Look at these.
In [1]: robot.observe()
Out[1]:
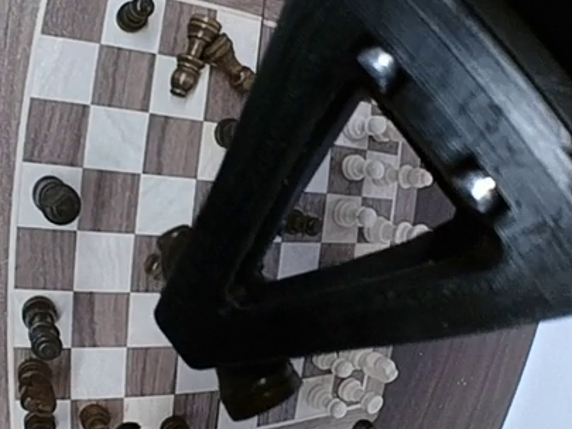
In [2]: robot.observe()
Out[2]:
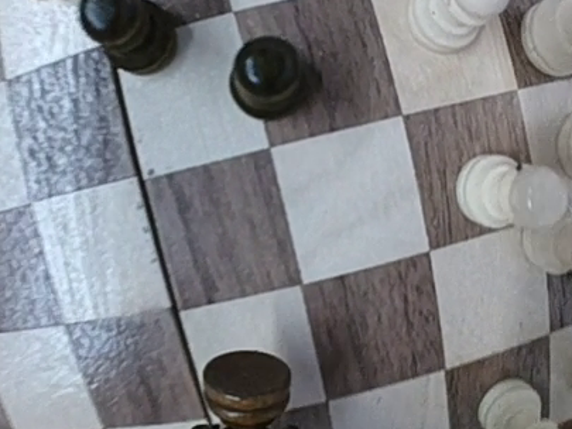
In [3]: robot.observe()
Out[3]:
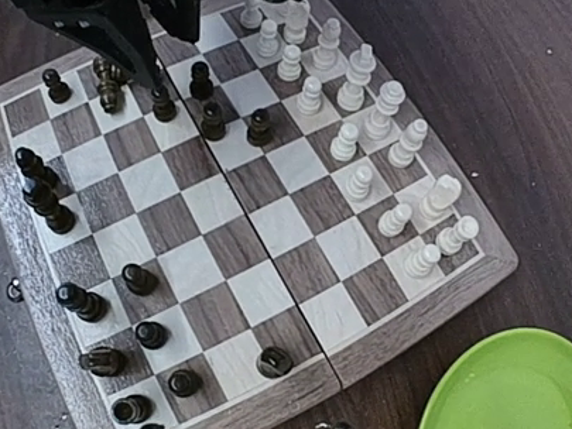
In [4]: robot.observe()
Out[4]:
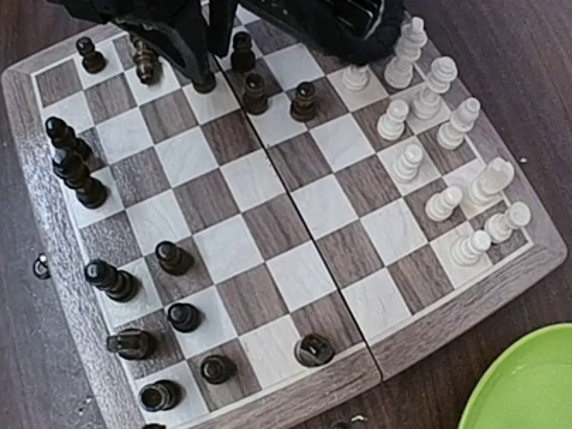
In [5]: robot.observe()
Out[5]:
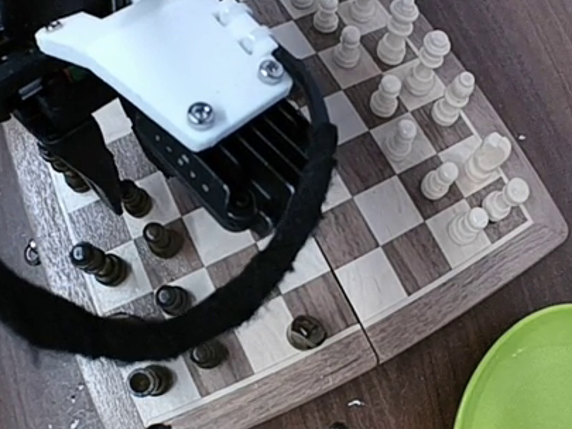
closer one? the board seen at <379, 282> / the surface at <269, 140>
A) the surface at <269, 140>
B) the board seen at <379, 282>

A

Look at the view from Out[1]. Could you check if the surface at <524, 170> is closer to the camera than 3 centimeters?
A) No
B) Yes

A

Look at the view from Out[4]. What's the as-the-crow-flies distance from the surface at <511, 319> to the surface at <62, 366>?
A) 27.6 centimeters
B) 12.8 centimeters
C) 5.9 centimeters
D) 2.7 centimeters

A

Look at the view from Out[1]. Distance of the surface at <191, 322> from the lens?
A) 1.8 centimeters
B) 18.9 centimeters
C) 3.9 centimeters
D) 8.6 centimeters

D

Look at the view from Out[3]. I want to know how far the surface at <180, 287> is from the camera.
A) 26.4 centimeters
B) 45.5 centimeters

A

